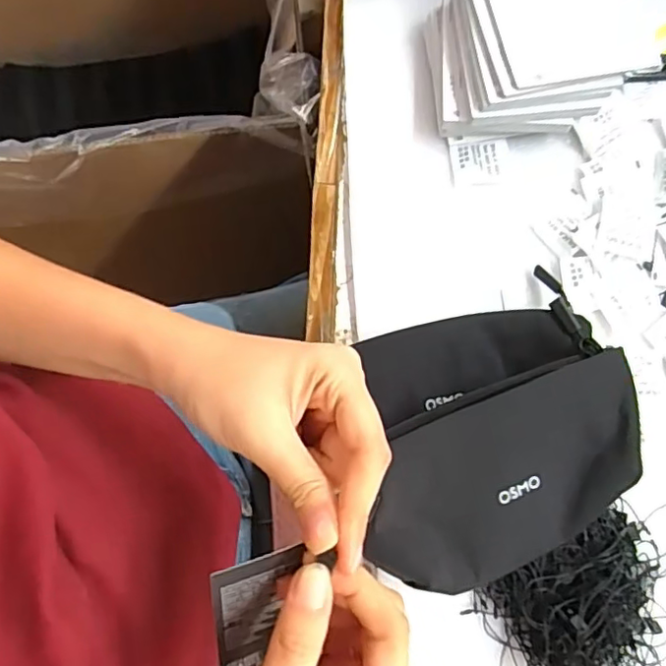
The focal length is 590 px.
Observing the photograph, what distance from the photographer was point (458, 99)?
0.419 m

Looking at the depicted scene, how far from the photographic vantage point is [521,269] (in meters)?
0.413

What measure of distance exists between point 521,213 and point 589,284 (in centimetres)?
7.0

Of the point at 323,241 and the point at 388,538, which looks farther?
the point at 323,241

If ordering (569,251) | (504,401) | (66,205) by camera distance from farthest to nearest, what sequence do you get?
1. (66,205)
2. (569,251)
3. (504,401)

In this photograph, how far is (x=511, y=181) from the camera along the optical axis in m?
0.433

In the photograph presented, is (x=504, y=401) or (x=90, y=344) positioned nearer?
(x=90, y=344)

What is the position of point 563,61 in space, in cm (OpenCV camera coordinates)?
(17.8, -20.9, 46.1)

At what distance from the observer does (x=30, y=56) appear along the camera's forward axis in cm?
106.5

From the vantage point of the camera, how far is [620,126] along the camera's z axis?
1.428 feet

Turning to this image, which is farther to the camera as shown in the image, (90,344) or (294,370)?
(90,344)

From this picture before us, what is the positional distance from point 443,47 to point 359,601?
15.44 inches

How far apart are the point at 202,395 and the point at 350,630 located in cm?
11.9

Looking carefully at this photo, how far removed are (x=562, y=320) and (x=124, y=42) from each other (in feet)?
3.288

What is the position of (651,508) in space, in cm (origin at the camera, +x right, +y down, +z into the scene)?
(20.1, 11.1, 36.0)

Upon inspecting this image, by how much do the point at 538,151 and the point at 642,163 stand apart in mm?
73

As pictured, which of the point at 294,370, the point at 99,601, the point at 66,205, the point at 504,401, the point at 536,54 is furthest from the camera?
the point at 66,205

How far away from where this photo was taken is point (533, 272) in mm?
409

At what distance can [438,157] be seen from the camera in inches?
17.43

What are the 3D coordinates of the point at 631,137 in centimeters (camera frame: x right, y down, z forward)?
(21.9, -14.3, 43.3)

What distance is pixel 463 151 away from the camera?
1.442 feet

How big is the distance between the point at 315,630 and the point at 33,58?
1165 mm

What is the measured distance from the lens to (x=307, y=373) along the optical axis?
0.804 feet
